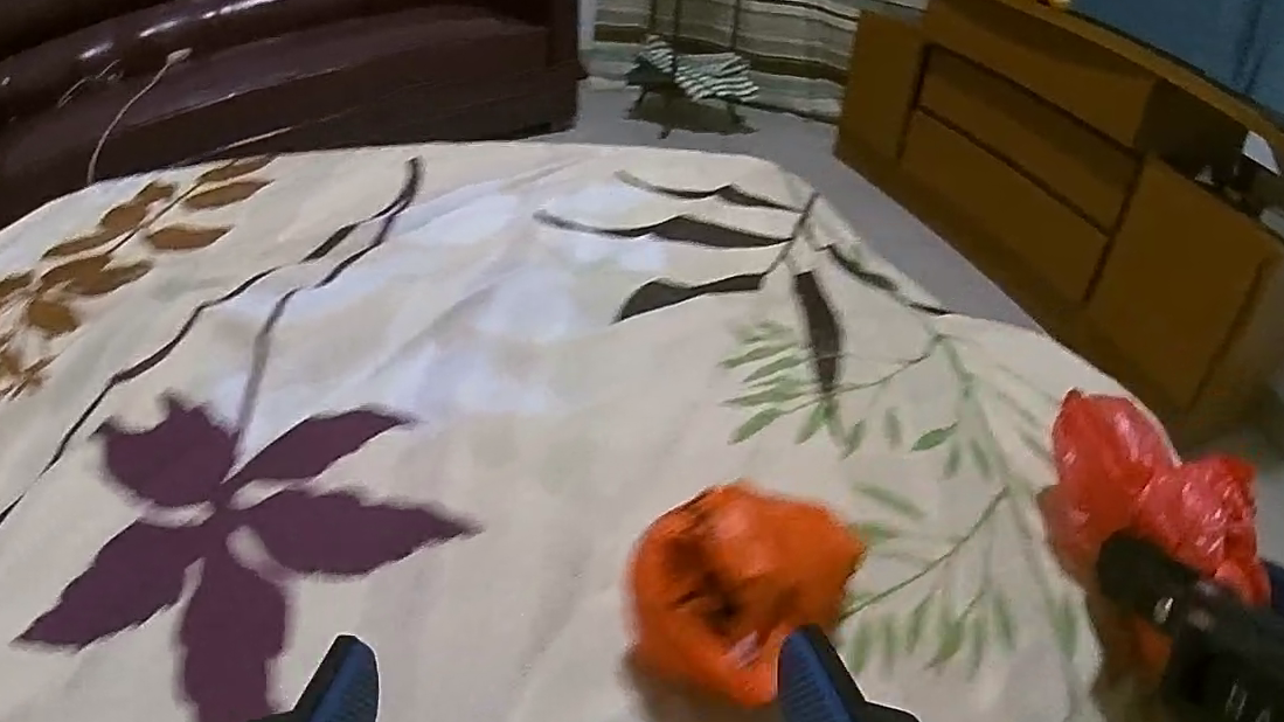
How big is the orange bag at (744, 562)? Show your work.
True size ~ 4.2 cm
Edge pixels: (704, 689), (767, 494)
Size in pixels = sqrt((767 - 704)**2 + (689 - 494)**2) = 205 px
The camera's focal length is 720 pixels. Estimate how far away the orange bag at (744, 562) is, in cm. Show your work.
Distance from the camera = focal length * true size / size in pixels = 720 * 4.2 / 205 = 14.8 cm
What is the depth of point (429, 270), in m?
0.27
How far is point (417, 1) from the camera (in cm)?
184.2
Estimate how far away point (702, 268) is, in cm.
30.2
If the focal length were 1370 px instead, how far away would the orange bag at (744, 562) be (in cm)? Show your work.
Distance from the camera = focal length * true size / size in pixels = 1370 * 4.2 / 205 = 28.1 cm
